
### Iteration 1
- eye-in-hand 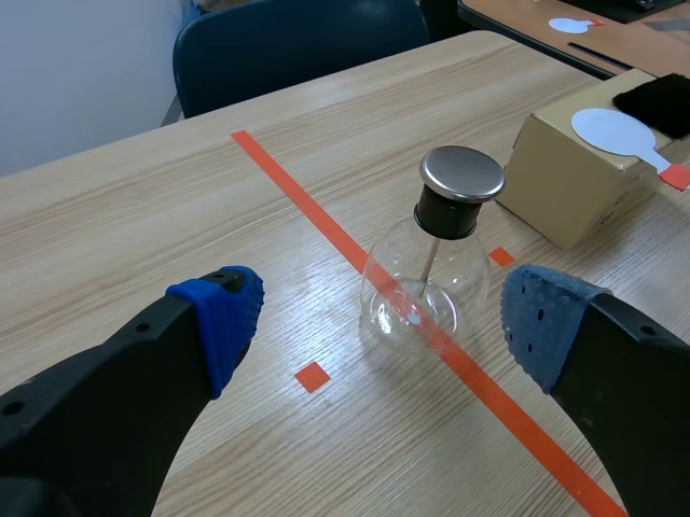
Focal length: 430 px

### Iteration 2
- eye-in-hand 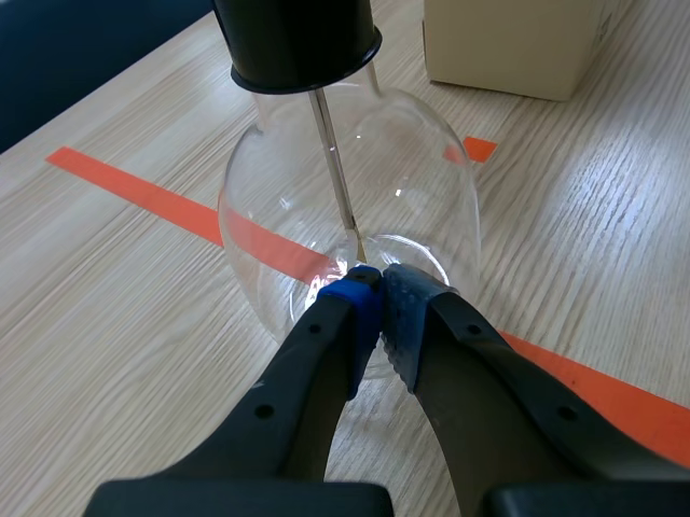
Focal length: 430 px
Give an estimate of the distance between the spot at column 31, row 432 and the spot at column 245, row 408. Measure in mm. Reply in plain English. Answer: A string stretched from the spot at column 31, row 432 to the spot at column 245, row 408 would measure 174 mm.
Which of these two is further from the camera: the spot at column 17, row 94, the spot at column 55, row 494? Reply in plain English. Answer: Of the spot at column 17, row 94 and the spot at column 55, row 494, the more remote from the camera is the spot at column 17, row 94.
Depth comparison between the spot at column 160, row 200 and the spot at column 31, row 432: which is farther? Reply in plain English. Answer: Of the spot at column 160, row 200 and the spot at column 31, row 432, the more remote from the camera is the spot at column 160, row 200.
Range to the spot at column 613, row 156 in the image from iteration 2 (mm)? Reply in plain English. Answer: The spot at column 613, row 156 in the image from iteration 2 appears at a camera distance of 217 mm.
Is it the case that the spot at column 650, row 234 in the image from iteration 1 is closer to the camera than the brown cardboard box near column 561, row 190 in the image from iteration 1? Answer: No.
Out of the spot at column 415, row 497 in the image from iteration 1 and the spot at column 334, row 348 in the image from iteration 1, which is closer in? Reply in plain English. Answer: In the comparison between the spot at column 415, row 497 in the image from iteration 1 and the spot at column 334, row 348 in the image from iteration 1, the closer to the camera is the spot at column 415, row 497 in the image from iteration 1.
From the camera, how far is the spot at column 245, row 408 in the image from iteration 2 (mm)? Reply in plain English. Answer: The camera is separated from the spot at column 245, row 408 in the image from iteration 2 by 80 mm.
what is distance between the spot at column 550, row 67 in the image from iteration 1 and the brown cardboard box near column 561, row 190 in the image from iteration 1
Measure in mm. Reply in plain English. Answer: Taking depth into account, the spot at column 550, row 67 in the image from iteration 1 and the brown cardboard box near column 561, row 190 in the image from iteration 1 are 566 mm apart.
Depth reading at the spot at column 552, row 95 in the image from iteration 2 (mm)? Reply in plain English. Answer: The spot at column 552, row 95 in the image from iteration 2 is at a depth of 253 mm.
